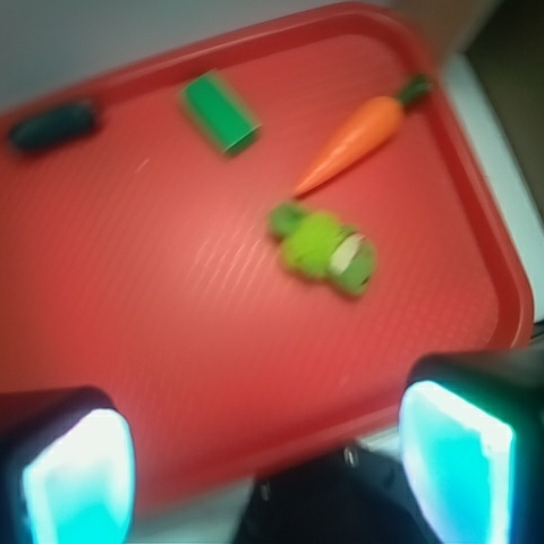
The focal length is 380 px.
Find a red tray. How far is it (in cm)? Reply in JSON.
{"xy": [62, 283], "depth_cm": 26.8}
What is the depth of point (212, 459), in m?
0.252
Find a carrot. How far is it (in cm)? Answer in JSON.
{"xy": [355, 138], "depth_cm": 26.3}
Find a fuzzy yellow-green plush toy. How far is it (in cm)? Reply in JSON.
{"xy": [323, 247], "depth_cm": 24.3}
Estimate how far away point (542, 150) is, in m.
0.261
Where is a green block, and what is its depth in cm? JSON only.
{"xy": [220, 112], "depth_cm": 27.3}
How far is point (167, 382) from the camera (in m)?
0.260
